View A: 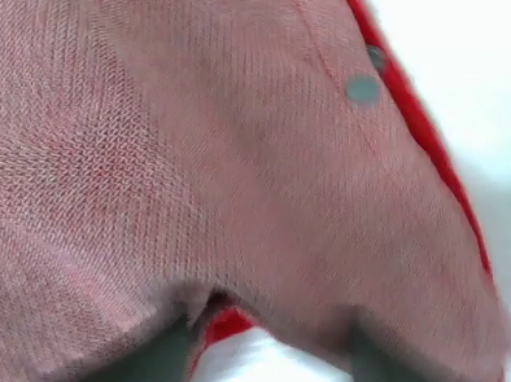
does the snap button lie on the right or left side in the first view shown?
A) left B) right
B
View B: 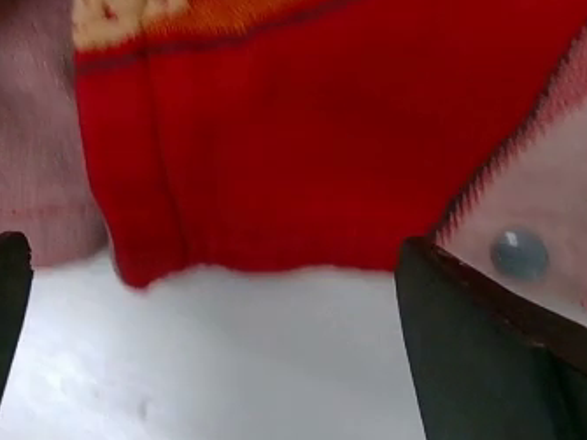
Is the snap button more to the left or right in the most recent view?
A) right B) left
A
